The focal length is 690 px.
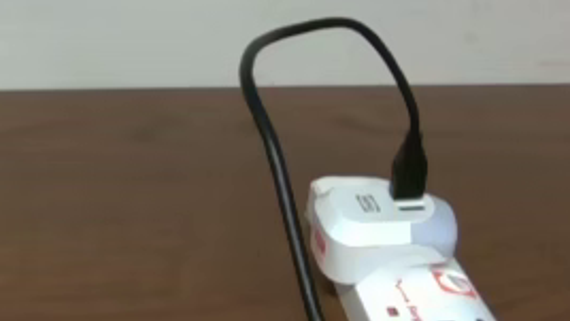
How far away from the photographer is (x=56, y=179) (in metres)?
0.457

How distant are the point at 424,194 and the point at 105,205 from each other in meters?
0.196

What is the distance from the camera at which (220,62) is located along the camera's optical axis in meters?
0.615

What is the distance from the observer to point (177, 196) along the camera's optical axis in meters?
0.451

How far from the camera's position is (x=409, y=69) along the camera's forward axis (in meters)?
0.653

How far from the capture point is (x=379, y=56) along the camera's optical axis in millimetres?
643

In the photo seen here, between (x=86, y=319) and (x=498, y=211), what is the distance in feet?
0.909

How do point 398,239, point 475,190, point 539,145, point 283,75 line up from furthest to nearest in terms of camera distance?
point 283,75 > point 539,145 > point 475,190 > point 398,239

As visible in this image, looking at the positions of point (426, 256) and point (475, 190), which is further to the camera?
point (475, 190)

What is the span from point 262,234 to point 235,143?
121 millimetres

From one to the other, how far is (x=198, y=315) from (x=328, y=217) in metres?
0.087

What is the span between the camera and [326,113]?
580 mm

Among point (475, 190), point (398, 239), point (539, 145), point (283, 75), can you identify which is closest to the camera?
point (398, 239)

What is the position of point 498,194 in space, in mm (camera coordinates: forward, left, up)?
(490, -141, -24)

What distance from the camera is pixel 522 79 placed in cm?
67.8

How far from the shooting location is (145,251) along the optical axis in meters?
0.394

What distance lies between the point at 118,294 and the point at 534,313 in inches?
8.70

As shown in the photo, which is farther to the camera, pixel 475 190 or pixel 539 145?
pixel 539 145

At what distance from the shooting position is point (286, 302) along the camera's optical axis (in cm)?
36.6

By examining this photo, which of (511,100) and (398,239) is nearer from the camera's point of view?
(398,239)

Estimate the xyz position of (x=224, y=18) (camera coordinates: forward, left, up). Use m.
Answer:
(0.597, 0.054, 0.121)

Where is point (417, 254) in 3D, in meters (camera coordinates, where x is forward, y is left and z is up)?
(0.366, -0.066, -0.049)
